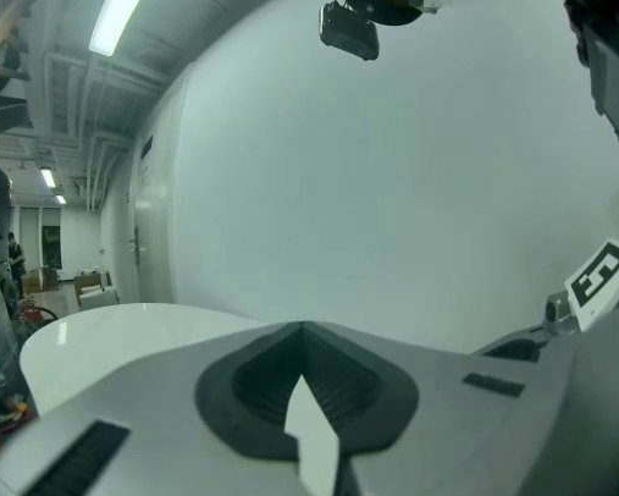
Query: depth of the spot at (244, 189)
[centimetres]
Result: 42.0 centimetres
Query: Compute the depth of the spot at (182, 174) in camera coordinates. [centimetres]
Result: 55.3 centimetres
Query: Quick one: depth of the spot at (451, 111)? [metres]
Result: 0.211 metres
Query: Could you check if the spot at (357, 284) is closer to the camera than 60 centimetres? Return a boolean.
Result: true
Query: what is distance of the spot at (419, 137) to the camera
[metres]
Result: 0.243 metres
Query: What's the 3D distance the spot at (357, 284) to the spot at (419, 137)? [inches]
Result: 10.6 inches
